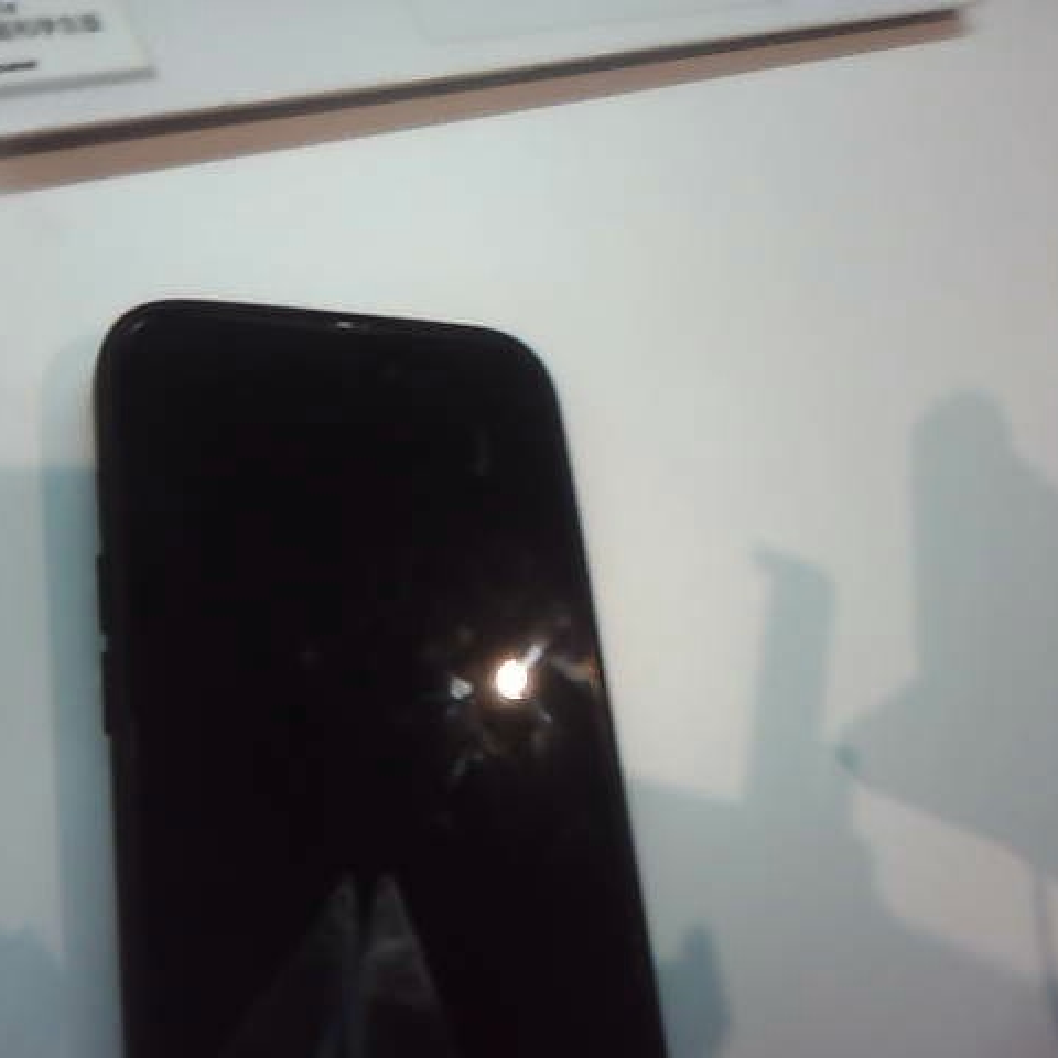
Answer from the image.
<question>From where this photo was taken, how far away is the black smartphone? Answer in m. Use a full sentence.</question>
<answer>Seen from the camera, the black smartphone lies at a depth of 0.150 m.</answer>
